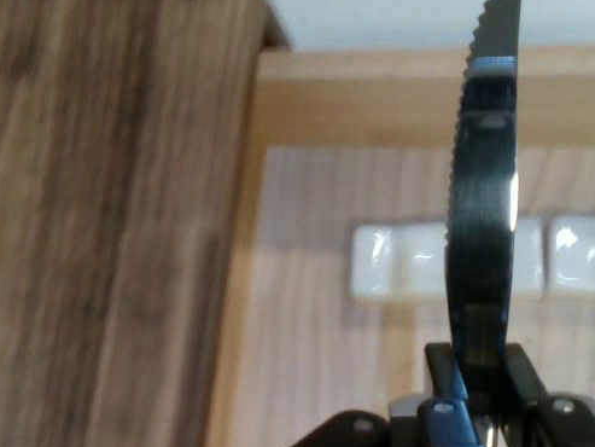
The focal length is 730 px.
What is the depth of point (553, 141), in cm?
41.8
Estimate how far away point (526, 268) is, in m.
0.392
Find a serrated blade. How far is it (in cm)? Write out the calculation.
Pixel: (484, 179)
Edge pixels: (450, 187), (517, 192)
Span in pixels = sqrt((517 - 450)**2 + (192 - 187)**2) = 67 px
Physical span ~ 1.4 cm
Depth = focal length * physical span / span in pixels = 730 * 1.4 / 67 = 15.3 cm
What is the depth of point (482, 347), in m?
0.166
